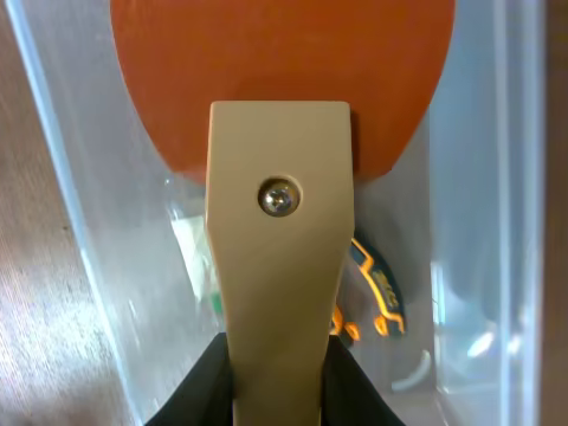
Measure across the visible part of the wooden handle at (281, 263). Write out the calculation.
Physical size ≈ 2.4 cm
Edges: (215, 263), (341, 263)
Size in pixels = 341 − 215 = 126 px
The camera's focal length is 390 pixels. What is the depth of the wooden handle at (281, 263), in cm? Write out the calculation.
Distance from the camera = focal length × physical size / size in pixels = 390 × 2.4 / 126 = 7.4 cm
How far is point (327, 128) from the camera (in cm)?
7.3
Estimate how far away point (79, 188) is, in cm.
26.7
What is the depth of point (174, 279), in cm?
27.8
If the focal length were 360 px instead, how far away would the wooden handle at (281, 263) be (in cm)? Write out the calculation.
Distance from the camera = focal length × physical size / size in pixels = 360 × 2.4 / 126 = 6.9 cm
